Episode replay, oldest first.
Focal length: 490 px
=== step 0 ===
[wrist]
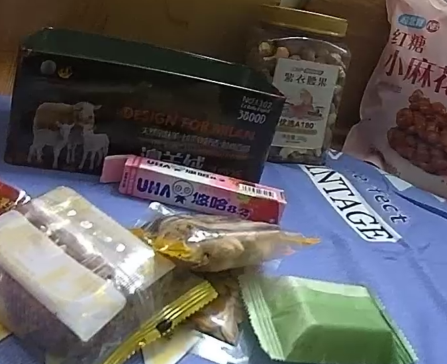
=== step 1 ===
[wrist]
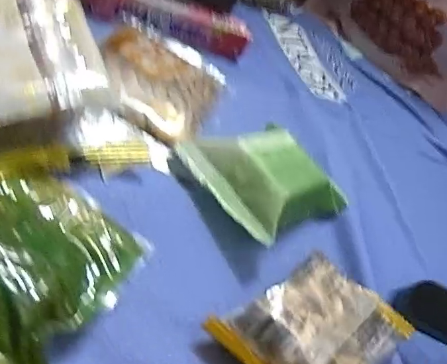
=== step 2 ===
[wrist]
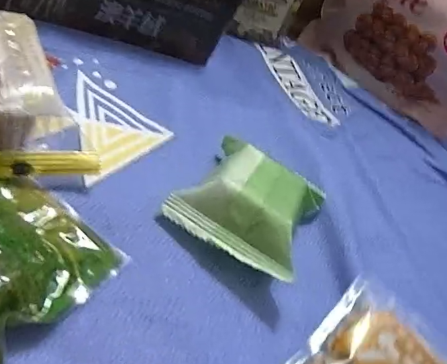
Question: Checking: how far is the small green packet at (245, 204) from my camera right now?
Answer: 221 millimeters

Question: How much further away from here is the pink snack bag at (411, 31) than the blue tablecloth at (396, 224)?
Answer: 190 millimeters

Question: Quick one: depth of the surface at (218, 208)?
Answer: 219 millimeters

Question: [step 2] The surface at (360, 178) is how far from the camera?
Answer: 353 millimeters

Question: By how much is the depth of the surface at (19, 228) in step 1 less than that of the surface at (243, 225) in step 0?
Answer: 112 millimeters

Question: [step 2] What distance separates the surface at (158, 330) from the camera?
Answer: 171 millimeters

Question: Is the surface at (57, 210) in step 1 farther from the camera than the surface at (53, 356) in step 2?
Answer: Yes

